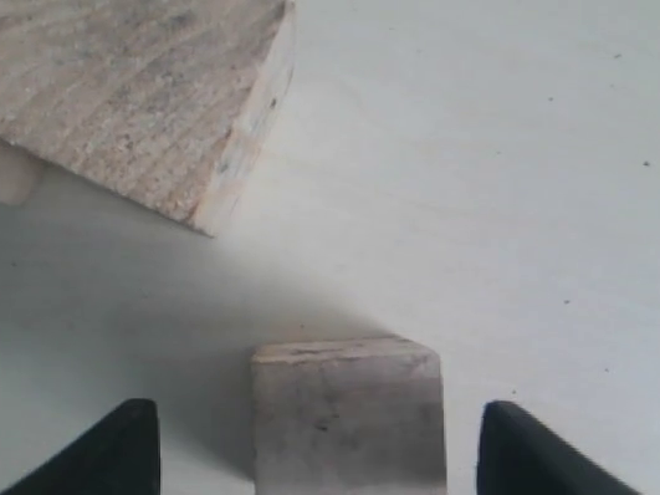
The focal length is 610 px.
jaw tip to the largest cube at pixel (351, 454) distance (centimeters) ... 0.9
